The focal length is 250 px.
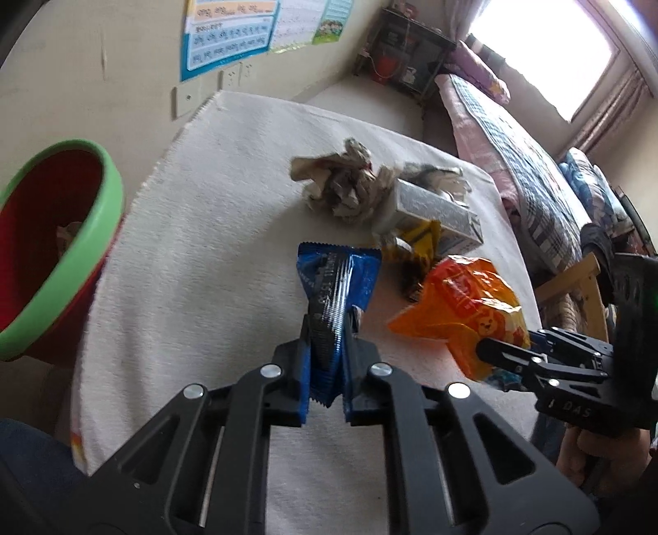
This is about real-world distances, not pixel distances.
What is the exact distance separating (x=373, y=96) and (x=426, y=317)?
1933mm

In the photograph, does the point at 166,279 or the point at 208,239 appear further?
the point at 208,239

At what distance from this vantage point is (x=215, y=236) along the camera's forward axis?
0.628 ft

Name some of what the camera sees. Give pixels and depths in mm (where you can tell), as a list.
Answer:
- blue snack wrapper (337,276): 121 mm
- milk carton (436,210): 216 mm
- orange bag (465,296): 163 mm
- yellow wrapper (420,243): 203 mm
- white towel (206,247): 184 mm
- bed (514,136)

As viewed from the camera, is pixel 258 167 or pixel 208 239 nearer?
pixel 208 239

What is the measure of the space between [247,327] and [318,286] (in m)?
0.080

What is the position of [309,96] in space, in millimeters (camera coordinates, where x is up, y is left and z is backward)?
(931, 105, -1232)

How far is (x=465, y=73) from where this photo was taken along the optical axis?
137.4 cm

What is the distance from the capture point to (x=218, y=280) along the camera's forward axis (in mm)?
175

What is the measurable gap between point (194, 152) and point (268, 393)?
25.5cm

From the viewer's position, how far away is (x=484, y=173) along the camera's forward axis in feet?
1.382

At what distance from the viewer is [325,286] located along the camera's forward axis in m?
0.116

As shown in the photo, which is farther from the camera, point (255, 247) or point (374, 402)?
point (255, 247)

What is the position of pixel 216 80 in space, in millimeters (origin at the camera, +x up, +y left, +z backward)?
(479, 301, -506)

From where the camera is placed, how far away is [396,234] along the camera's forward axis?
21.8cm

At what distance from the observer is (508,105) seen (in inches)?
65.77

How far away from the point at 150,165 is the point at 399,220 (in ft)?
1.909

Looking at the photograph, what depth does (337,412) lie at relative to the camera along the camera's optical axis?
0.154 m
